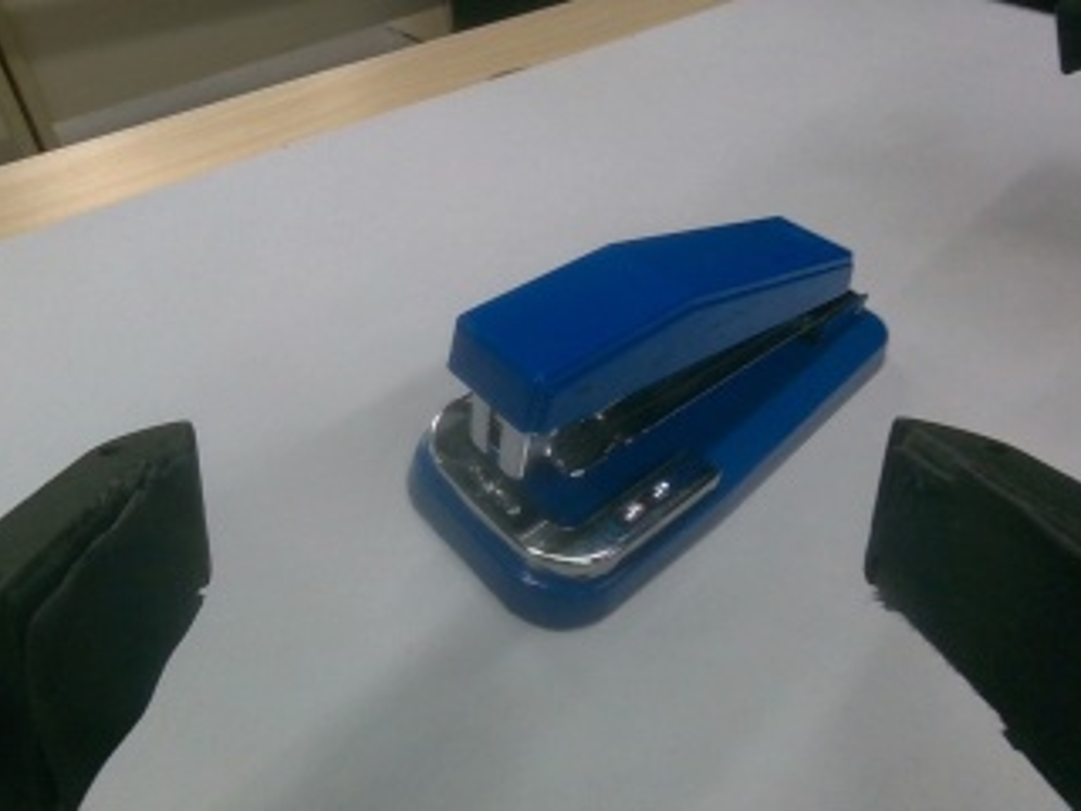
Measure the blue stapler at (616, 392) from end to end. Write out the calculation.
Real span ≈ 11.3 cm
Edge pixels: (449, 543), (798, 229)
Apparent span = √((798 - 449)² + (543 - 229)²) = 469 px
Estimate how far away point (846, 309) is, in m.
0.191
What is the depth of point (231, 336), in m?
0.210
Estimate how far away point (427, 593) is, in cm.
15.4
